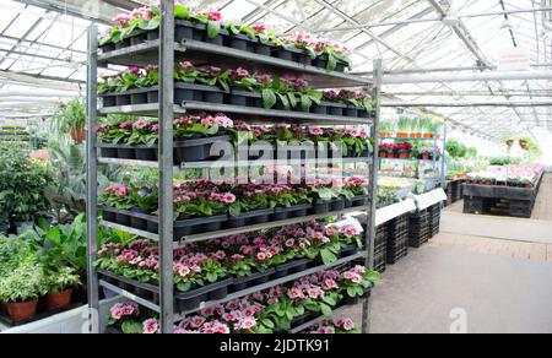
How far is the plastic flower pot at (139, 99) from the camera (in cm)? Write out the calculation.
Edges: (130, 97), (146, 97)
Physical span ≈ 8.9 cm
Span in pixels = 146 - 130 = 16 px
Focal length ≈ 430 px
Depth = focal length · physical span / span in pixels = 430 · 8.9 / 16 = 239.2 cm
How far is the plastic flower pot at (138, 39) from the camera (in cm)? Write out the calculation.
Edges: (130, 41), (146, 37)
Physical span ≈ 8.9 cm
Span in pixels = √((146 - 130)² + (41 - 37)²) = 16 px
Depth = focal length · physical span / span in pixels = 430 · 8.9 / 16 = 239.2 cm
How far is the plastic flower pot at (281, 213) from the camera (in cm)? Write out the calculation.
Edges: (272, 214), (288, 214)
Physical span ≈ 10.3 cm
Span in pixels = 288 - 272 = 16 px
Depth = focal length · physical span / span in pixels = 430 · 10.3 / 16 = 276.8 cm
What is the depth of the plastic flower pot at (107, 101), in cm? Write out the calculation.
Edges: (101, 100), (115, 100)
Physical span ≈ 8.6 cm
Span in pixels = 115 - 101 = 14 px
Depth = focal length · physical span / span in pixels = 430 · 8.6 / 14 = 264.1 cm
